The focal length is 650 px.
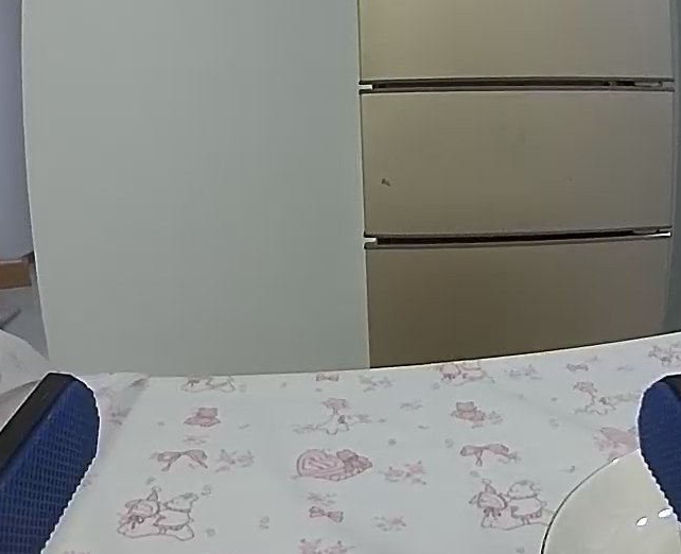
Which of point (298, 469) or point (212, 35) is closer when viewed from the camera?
point (298, 469)

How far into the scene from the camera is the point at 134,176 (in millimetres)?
1581

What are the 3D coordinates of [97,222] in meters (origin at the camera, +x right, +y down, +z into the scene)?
(-0.637, -0.129, 1.622)

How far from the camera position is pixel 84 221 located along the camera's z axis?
1.623 m

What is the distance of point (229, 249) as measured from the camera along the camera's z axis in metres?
1.616

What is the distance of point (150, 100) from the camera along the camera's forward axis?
60.03 inches

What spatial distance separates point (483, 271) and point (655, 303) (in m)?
0.314

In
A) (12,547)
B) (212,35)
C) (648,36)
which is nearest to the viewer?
(12,547)

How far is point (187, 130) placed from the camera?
60.61 inches

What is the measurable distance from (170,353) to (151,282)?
0.201 m

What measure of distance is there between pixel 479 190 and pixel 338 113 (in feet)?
1.989

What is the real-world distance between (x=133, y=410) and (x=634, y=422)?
0.353 m

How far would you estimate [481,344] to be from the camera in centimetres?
106.8

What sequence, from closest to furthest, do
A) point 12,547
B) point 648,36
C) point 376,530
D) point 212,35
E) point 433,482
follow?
point 12,547
point 376,530
point 433,482
point 648,36
point 212,35

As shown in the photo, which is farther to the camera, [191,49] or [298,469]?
[191,49]

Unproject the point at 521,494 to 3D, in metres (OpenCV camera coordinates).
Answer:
(0.100, 0.125, 0.347)

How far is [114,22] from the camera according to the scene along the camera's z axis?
1.474 m

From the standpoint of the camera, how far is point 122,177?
1584mm

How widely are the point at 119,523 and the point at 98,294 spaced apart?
4.776ft

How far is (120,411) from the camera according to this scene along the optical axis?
0.454 metres

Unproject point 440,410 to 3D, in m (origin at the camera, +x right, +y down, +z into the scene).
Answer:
(0.070, 0.096, 0.456)

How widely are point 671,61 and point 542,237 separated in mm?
364
